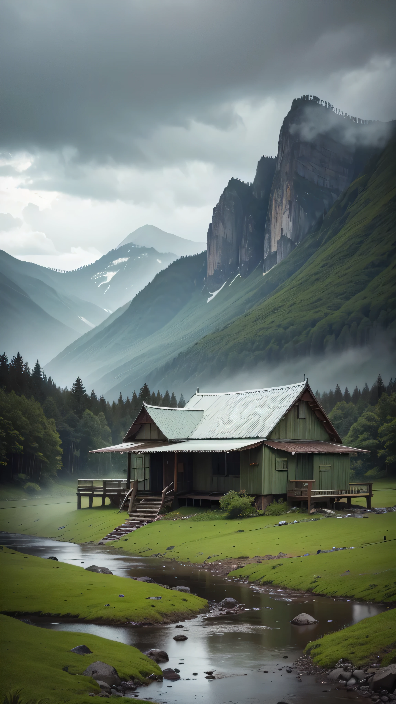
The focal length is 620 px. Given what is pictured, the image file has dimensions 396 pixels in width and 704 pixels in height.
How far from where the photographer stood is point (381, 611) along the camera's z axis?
20.9 metres

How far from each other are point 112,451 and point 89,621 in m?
33.4

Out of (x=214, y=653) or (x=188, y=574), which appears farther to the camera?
(x=188, y=574)

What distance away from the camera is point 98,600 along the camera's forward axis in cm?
2269

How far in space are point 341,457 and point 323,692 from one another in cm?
3627

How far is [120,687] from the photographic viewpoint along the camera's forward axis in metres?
14.6

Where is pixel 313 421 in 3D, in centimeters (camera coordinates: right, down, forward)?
(945, 572, 5125)

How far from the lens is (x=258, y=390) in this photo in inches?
2192

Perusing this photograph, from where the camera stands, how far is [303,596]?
25203 millimetres

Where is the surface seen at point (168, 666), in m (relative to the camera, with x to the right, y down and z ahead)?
(-0.79, 8.32, 16.52)

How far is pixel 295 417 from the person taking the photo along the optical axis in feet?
163

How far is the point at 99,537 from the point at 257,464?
13042 millimetres

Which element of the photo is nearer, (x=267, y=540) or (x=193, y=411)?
(x=267, y=540)

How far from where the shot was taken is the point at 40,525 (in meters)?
57.8

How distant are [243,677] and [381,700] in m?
3.52

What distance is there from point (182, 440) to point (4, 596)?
3211 cm

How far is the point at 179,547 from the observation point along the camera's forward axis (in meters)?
38.3

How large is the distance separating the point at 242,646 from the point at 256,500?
89.9 feet

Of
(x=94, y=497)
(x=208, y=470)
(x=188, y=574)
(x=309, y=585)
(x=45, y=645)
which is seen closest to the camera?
(x=45, y=645)

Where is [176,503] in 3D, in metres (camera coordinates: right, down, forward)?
(-1.75, 12.25, 50.53)

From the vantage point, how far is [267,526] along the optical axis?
39.5m

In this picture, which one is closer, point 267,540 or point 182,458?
point 267,540

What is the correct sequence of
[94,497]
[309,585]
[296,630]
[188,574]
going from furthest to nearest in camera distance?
[94,497]
[188,574]
[309,585]
[296,630]
